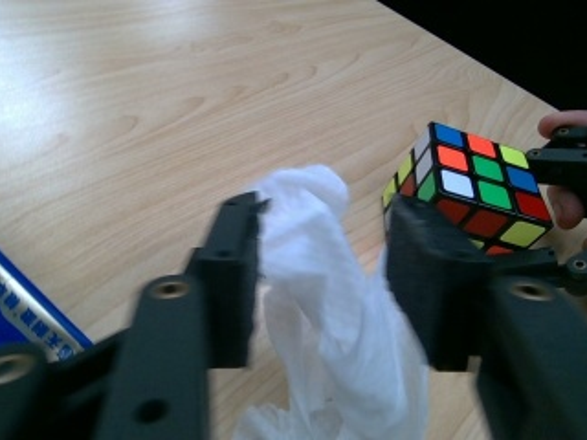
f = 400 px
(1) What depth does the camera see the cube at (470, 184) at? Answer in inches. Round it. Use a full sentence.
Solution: From the lens, the cube at (470, 184) is about 8 in away.
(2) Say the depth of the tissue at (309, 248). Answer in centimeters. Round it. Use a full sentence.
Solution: From where the picture was taken, the tissue at (309, 248) is about 13 cm away.
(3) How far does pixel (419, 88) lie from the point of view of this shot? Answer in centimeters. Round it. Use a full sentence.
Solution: Pixel (419, 88) appears at a camera distance of 37 cm.
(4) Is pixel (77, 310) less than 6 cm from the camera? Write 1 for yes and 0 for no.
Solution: 0
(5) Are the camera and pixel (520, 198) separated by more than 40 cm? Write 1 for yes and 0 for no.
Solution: 0
